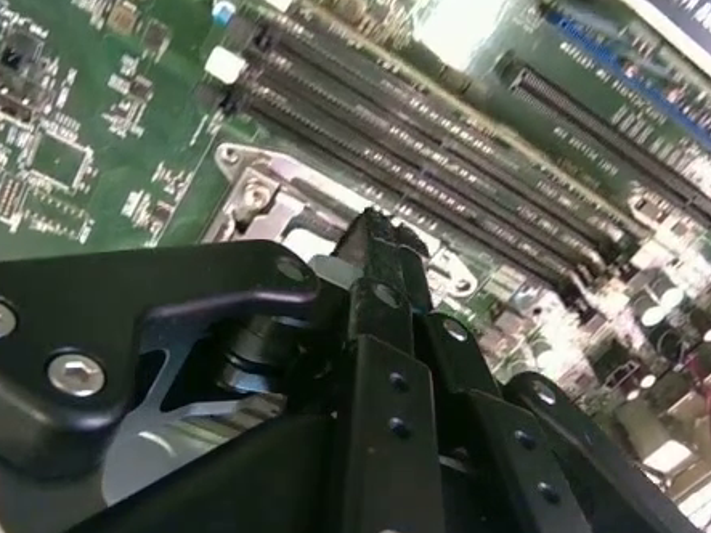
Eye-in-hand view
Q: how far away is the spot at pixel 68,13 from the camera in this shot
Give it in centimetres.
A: ~17.6 cm
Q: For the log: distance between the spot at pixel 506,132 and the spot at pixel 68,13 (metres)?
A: ~0.132 m
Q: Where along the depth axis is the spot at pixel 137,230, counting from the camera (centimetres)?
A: ~21.2 cm
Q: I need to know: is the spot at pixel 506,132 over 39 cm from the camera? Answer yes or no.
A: no
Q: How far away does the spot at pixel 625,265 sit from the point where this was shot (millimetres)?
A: ~217 mm
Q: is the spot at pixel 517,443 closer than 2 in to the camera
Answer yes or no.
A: no
